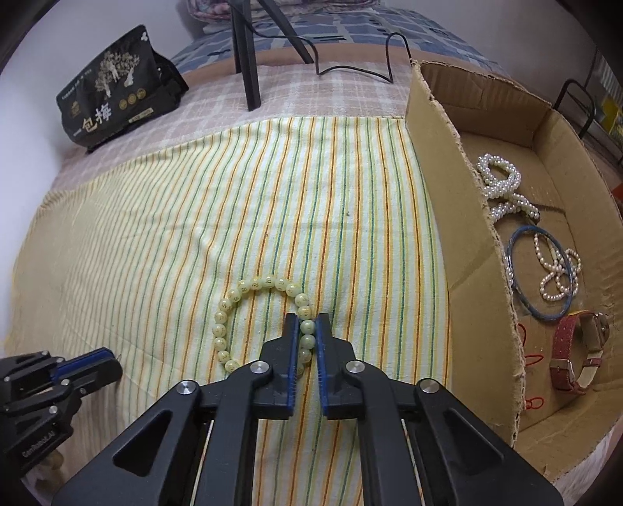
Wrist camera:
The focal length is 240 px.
Any cardboard box in view? -> yes
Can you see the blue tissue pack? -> no
camera to pixel (311,267) distance pls
Roughly is fine. -> 13 centimeters
Depth reading at pixel (471,176)? Roughly is fine. -> 7 centimeters
